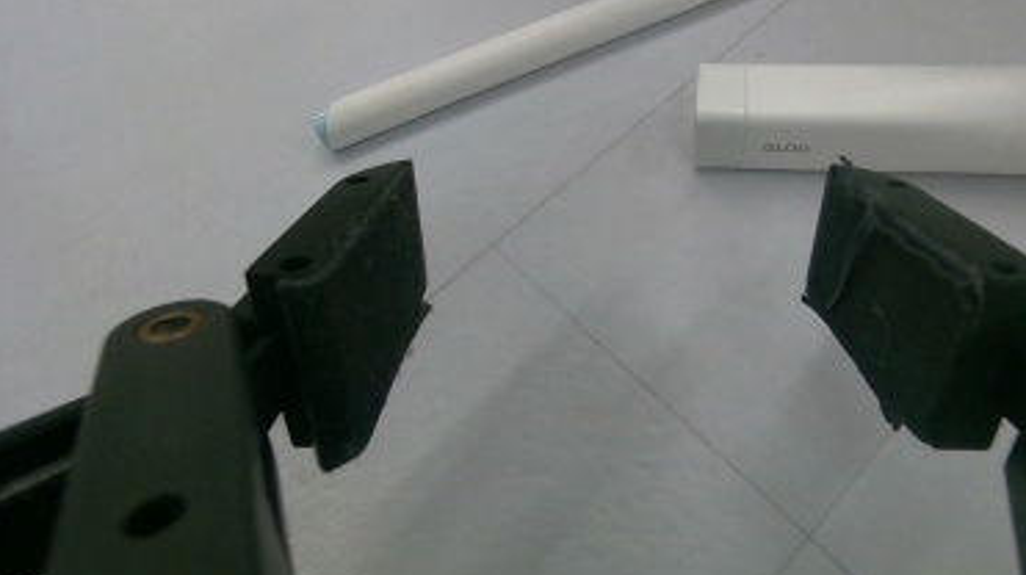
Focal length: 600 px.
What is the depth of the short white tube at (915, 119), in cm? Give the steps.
Actual size ≈ 2.3 cm
Edge pixels: (915, 67), (915, 170)
Size in the image = 170 - 67 = 103 px
Distance from the camera = focal length * actual size / size in the image = 600 * 2.3 / 103 = 13.4 cm
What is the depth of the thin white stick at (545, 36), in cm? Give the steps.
Actual size ≈ 1.3 cm
Edge pixels: (540, 21), (556, 62)
Size in the image = sqrt((556 - 540)^2 + (62 - 21)^2) = 44 px
Distance from the camera = focal length * actual size / size in the image = 600 * 1.3 / 44 = 17.7 cm
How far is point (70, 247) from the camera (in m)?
0.166
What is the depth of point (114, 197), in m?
0.174
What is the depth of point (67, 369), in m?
0.146
